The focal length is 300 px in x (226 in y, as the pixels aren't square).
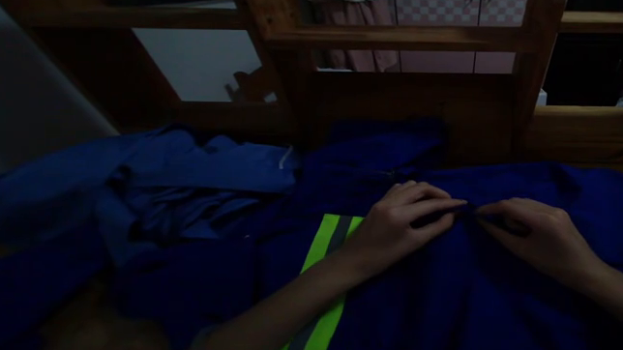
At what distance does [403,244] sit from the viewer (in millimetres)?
285

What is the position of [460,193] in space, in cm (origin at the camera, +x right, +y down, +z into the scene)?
(17.0, 3.6, 34.1)

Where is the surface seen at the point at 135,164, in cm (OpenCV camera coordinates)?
(-19.1, -2.3, 47.0)

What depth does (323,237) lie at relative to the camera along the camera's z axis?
371 millimetres

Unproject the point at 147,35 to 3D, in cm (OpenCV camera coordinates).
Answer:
(-39.6, -47.3, 91.6)

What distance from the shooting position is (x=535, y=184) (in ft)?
1.065

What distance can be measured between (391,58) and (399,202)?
1.378 meters

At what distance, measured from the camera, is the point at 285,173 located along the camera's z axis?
1.552 ft

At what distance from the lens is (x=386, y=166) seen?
386 millimetres

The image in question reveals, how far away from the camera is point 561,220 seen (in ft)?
0.729

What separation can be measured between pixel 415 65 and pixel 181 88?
3.632 feet

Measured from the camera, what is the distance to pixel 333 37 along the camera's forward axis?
0.381m

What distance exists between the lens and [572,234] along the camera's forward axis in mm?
217

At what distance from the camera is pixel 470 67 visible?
54.68 inches
